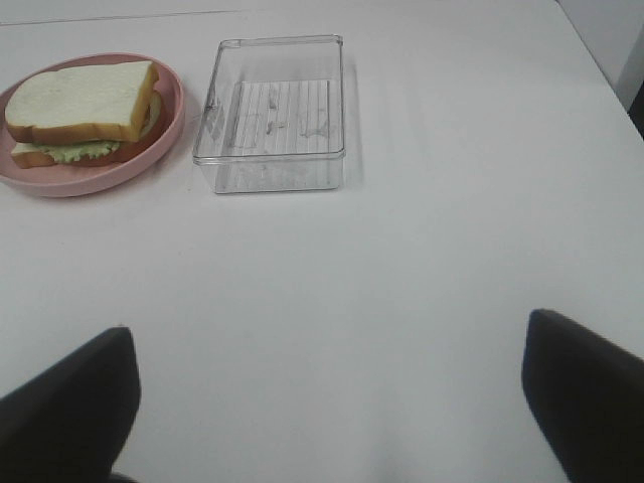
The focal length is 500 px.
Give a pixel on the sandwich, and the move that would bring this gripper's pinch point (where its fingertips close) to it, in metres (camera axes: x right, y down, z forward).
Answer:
(82, 96), offset (-0.235, -0.156, 0.377)

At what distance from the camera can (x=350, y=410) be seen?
0.32m

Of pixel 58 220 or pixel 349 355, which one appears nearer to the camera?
pixel 349 355

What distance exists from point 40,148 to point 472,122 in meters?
0.41

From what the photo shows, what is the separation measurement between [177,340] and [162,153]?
195mm

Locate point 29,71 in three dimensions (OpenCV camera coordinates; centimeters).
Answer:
(-34.8, -18.0, 60.5)

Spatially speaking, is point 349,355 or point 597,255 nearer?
point 349,355

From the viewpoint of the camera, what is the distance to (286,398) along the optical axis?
0.33 m

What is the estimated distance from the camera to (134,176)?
0.47 meters

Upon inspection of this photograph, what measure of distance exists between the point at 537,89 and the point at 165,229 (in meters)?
0.39

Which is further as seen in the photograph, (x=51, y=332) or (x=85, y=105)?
(x=85, y=105)

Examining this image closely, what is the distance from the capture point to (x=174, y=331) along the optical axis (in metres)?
0.37

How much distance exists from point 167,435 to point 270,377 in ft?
0.24

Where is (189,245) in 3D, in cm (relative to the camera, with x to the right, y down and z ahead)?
(-11.0, 1.8, 41.9)

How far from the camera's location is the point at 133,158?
0.46 m

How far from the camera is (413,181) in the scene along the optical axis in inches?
17.69

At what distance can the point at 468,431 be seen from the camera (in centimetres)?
30.9

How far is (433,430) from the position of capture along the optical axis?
311 mm
